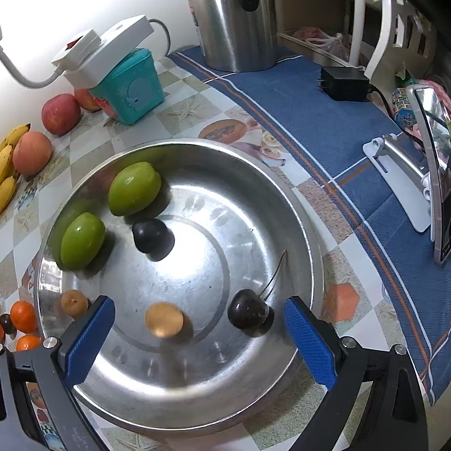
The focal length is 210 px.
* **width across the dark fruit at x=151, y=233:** 1 inch
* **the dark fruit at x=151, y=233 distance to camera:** 6 inches
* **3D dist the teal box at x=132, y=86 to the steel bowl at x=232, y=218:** 8 inches
